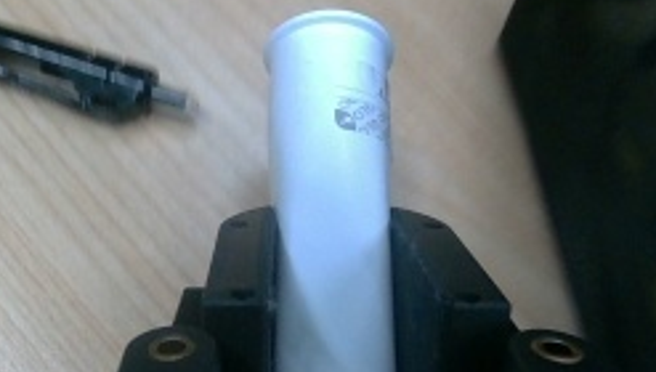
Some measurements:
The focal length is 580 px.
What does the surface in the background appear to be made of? It appears to be made of light wood or a wood-look laminate.
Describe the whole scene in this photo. A white cylindrical tube with a rimmed end and small grey printing sits between two black gripper jaws. Behind it is a light, wood-grained surface with a blurry black object at the upper left. A large dark shape fills the right side.
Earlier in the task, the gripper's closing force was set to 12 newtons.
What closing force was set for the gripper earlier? The closing force was set to 12 newtons.
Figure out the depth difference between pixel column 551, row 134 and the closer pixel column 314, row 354 The gap is 2.6 inches.
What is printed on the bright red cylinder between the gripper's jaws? The cylinder is white, not red.
